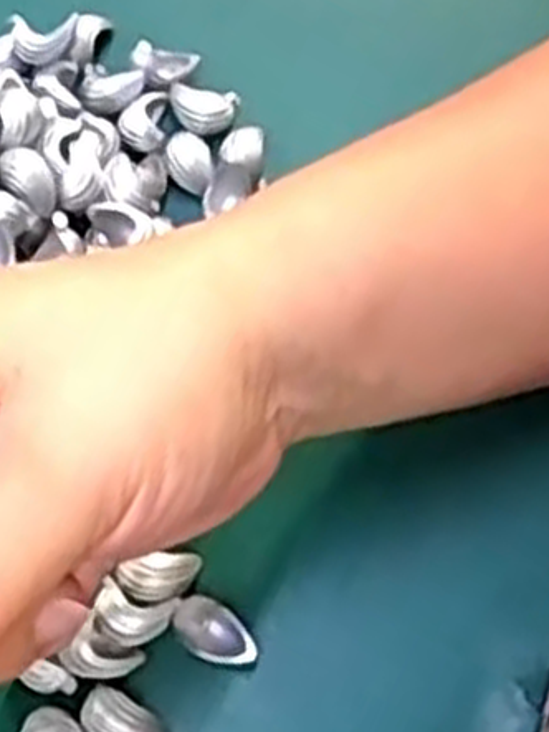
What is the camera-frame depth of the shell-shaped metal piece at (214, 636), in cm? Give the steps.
Opposite edges: (175, 610), (257, 660)
Physical size across the view ≈ 2.2 cm
Apparent size = √((257 − 175)² + (660 − 610)²) = 96 px
Focal length ≈ 1290 px
Depth = focal length × physical size / apparent size = 1290 × 2.2 / 96 = 29.6 cm
